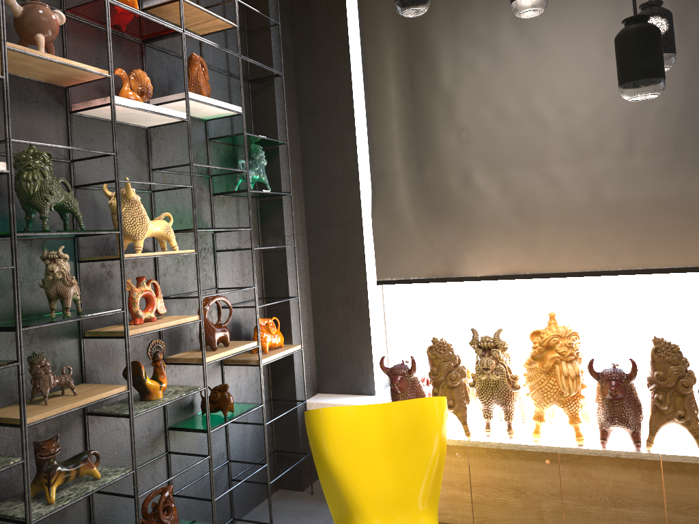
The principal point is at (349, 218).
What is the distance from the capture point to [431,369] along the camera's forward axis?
320 cm

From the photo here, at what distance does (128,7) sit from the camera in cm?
273

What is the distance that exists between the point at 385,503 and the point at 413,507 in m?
0.12

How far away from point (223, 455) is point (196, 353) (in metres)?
0.74

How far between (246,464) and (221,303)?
39.9 inches

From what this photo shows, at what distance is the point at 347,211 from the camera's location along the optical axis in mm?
4137

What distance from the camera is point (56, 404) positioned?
2305 mm

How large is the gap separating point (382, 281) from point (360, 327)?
1.17 feet

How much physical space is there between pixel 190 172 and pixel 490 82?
1911 millimetres

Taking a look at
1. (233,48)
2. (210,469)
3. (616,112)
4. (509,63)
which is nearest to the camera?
(210,469)

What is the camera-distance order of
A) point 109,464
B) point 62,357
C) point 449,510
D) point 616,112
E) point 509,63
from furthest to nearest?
point 509,63
point 616,112
point 449,510
point 109,464
point 62,357

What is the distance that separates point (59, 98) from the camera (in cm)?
268

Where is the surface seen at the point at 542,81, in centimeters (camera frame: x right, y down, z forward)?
(116, -82, 362)

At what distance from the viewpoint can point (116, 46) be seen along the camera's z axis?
3.01 meters

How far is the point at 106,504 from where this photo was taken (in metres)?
2.72

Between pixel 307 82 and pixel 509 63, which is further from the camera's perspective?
pixel 307 82

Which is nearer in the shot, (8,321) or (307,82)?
(8,321)

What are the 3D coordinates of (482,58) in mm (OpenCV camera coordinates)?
(830, -995, 3754)

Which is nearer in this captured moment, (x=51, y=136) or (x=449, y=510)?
(x=51, y=136)

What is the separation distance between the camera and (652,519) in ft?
9.24

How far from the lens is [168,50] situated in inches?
132

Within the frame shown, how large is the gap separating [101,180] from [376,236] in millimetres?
1828

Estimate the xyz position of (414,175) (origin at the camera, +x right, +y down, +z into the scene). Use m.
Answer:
(0.43, -0.28, 3.96)
